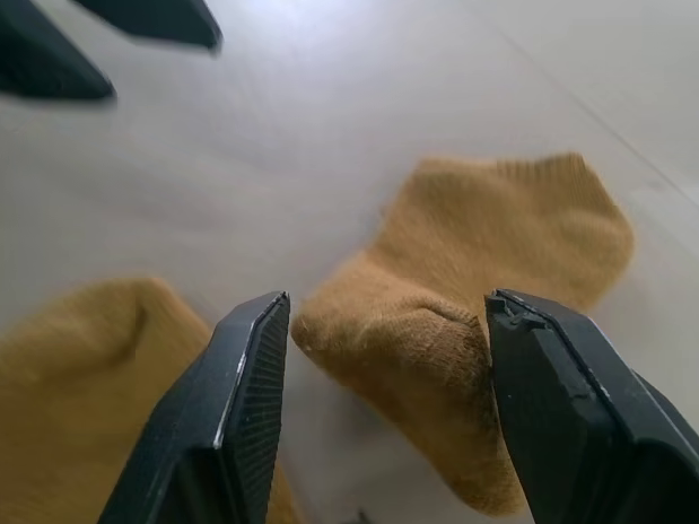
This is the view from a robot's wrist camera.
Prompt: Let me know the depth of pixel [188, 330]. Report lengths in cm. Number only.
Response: 12.6

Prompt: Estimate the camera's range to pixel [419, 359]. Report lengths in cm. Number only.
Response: 8.5

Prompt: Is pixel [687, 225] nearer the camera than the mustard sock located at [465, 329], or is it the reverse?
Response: mustard sock located at [465, 329]

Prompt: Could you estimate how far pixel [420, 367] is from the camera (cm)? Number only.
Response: 8.5

